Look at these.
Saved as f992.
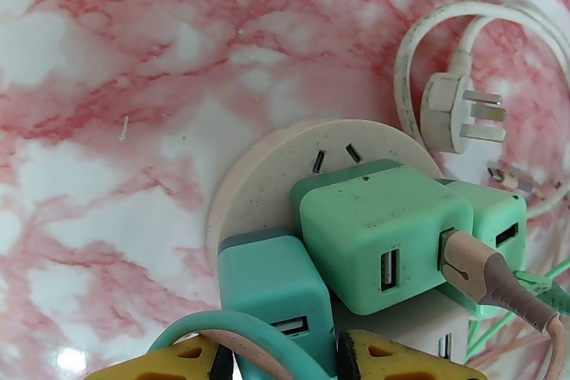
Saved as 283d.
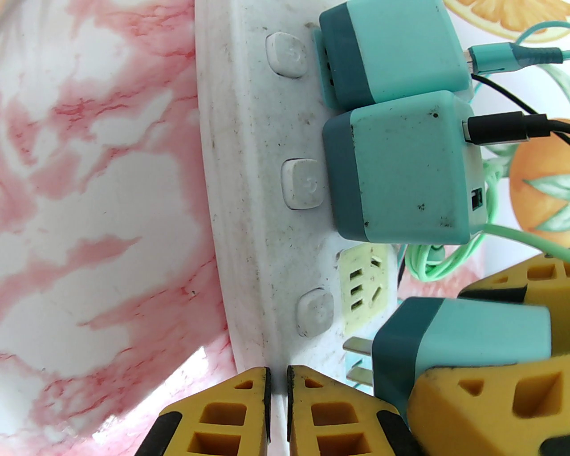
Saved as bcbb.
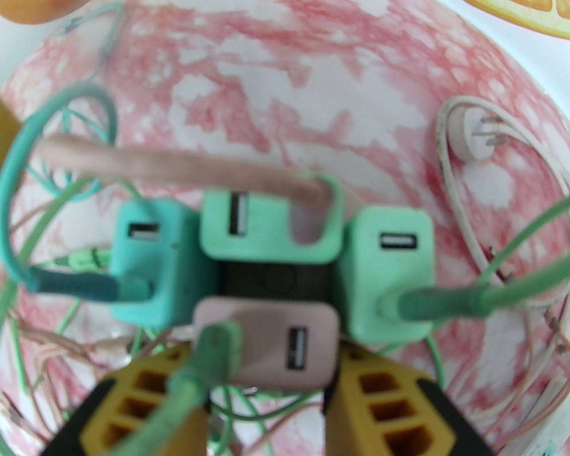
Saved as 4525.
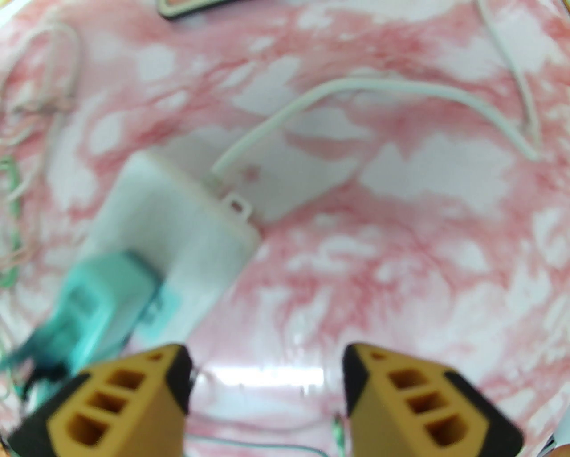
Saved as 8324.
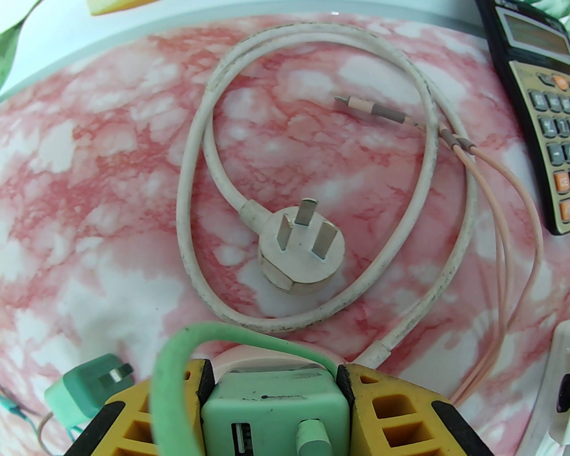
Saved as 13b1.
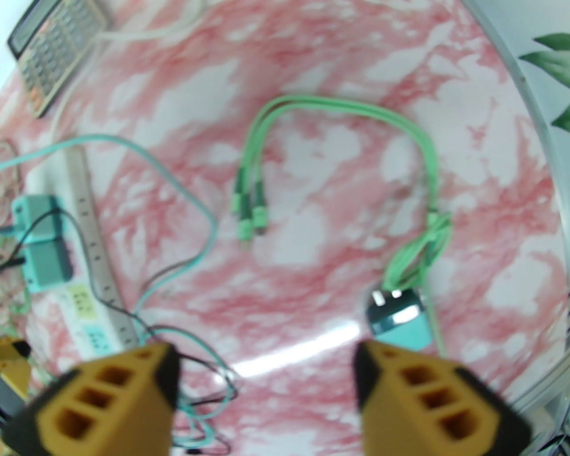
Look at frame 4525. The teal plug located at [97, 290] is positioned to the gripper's left.
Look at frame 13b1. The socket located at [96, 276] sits 211 millimetres from the gripper's fingertips.
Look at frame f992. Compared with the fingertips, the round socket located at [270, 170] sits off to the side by 4 millimetres right.
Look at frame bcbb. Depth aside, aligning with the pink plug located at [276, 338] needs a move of 0 millimetres right and 23 millimetres up.
